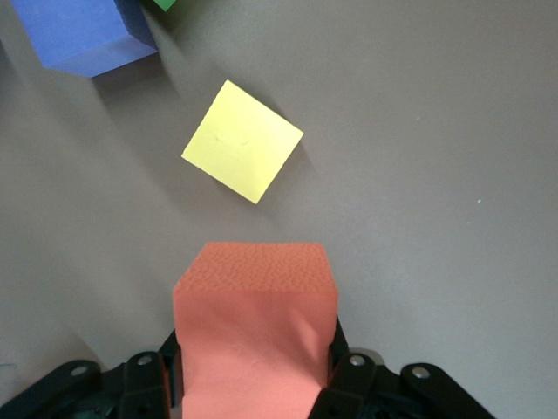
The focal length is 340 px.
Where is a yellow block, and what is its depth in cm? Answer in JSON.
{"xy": [241, 144], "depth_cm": 23.1}
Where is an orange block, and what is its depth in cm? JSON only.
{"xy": [256, 305], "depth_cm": 12.0}
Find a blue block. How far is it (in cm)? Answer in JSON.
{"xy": [88, 38], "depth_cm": 21.1}
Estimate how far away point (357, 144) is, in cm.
29.3
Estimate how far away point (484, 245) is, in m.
0.323
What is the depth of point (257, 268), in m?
0.140
